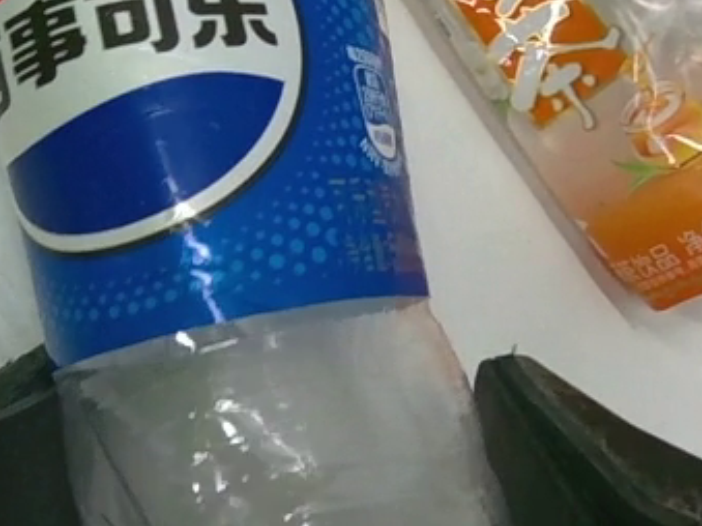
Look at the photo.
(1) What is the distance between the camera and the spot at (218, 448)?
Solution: 11.1 centimeters
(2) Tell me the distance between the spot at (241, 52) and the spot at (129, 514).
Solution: 6.0 centimeters
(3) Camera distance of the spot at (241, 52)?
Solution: 10.9 centimeters
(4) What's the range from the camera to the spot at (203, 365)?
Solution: 11.0 centimeters
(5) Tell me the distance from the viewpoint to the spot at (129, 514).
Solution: 11.4 centimeters
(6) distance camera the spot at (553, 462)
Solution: 10.0 centimeters
